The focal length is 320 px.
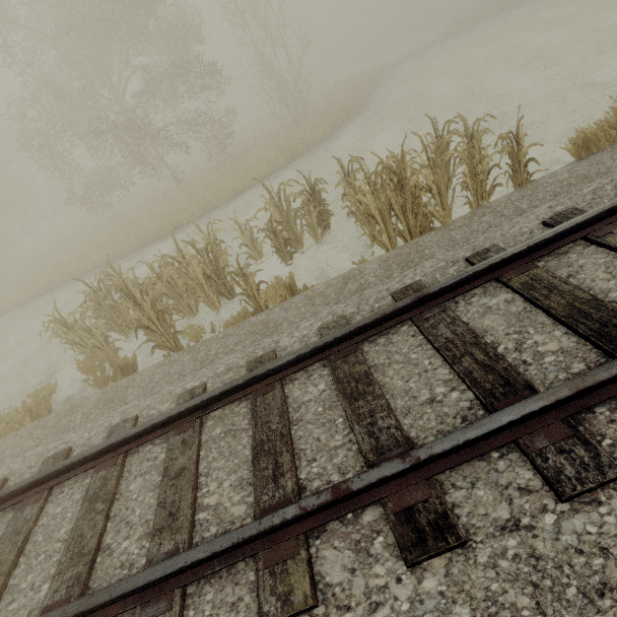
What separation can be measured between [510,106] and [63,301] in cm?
1846

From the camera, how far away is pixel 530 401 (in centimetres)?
221

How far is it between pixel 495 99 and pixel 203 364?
13.3 metres

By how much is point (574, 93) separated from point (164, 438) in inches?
507

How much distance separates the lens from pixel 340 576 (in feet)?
6.93

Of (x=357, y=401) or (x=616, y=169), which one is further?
(x=616, y=169)

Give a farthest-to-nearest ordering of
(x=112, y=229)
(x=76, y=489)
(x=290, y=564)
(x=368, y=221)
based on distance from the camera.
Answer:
(x=112, y=229)
(x=368, y=221)
(x=76, y=489)
(x=290, y=564)

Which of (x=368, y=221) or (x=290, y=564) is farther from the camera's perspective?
(x=368, y=221)

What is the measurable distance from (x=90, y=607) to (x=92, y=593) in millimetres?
88

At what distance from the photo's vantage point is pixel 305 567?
7.14 ft

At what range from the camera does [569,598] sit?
66.6 inches

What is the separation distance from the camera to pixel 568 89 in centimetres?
934

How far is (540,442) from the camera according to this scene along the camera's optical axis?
215cm

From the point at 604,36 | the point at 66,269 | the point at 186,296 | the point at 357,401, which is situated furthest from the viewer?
the point at 66,269

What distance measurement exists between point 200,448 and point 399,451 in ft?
6.78

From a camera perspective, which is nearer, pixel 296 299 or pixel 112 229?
pixel 296 299

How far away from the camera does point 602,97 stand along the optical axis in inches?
317

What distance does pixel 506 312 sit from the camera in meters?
3.13

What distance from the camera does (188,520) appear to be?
9.14 ft

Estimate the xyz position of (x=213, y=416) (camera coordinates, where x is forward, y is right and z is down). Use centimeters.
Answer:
(369, -107, 121)

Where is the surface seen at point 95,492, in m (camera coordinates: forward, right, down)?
(3.46, -2.23, 1.93)

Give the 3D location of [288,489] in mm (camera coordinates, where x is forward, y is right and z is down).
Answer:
(2627, -158, 1447)
